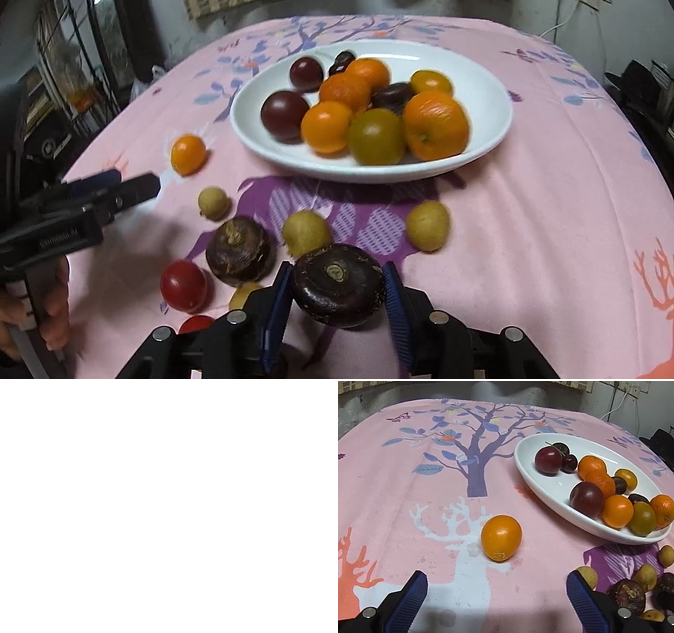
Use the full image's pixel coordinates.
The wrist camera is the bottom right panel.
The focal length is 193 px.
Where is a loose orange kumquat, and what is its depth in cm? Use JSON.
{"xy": [500, 537], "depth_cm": 15.4}
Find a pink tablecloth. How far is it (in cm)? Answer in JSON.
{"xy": [374, 491], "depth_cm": 20.6}
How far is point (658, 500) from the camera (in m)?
0.175
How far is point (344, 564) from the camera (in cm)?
13.5
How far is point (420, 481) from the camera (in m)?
0.232
